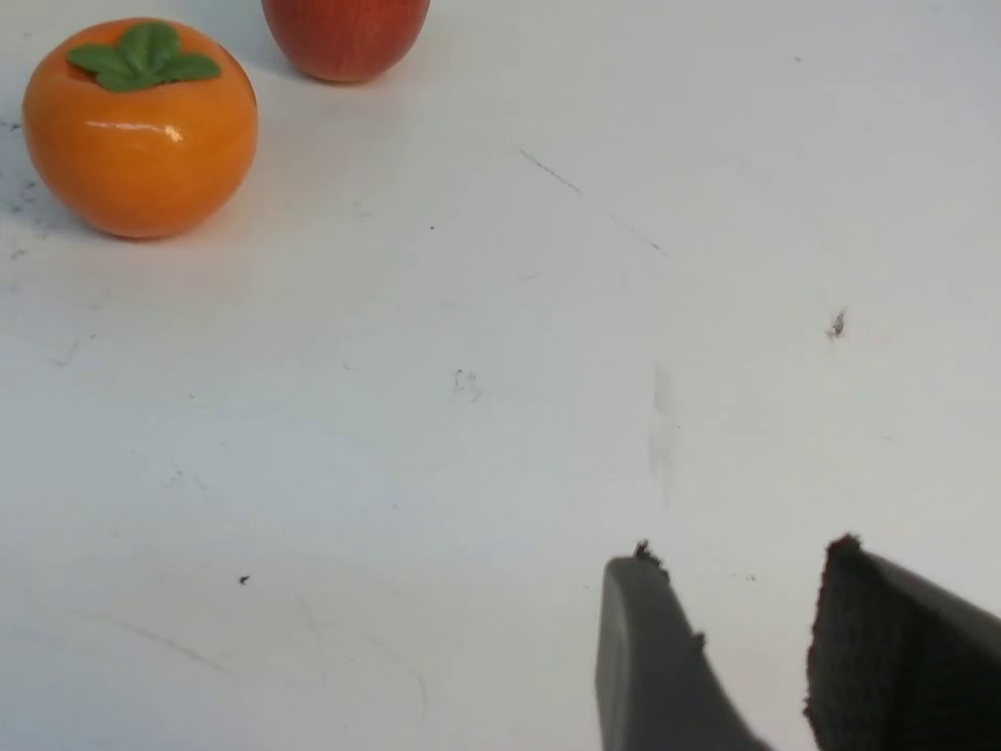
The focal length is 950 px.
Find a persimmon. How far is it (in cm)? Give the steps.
Pixel: (137, 96)
Edges: (62, 44), (222, 204)
Apparent size = √((222 - 62)² + (204 - 44)²) = 226 px
True size ≈ 7.9 cm
Depth = focal length · true size / apparent size = 950 · 7.9 / 226 = 33.2 cm
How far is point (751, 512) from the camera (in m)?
0.29
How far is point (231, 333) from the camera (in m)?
0.33
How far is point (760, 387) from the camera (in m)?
0.33
